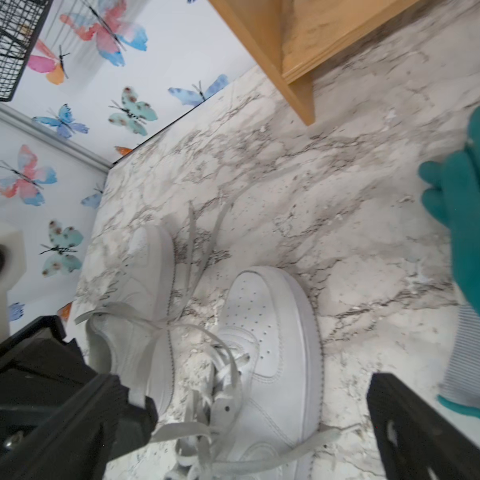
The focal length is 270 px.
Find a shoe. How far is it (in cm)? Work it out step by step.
Position in the image: (255, 412)
Opposite edges: (211, 367), (340, 434)
Span in the image = sqrt((340 - 211)^2 + (434 - 367)^2) = 145 px
Actual span: about 11.8 cm
Distance from the camera = focal length * actual span / span in the image = 270 * 11.8 / 145 = 22.0 cm
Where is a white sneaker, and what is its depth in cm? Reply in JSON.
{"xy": [141, 285], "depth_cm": 38.9}
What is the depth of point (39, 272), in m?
0.714
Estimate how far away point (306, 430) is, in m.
0.217
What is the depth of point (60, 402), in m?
0.118
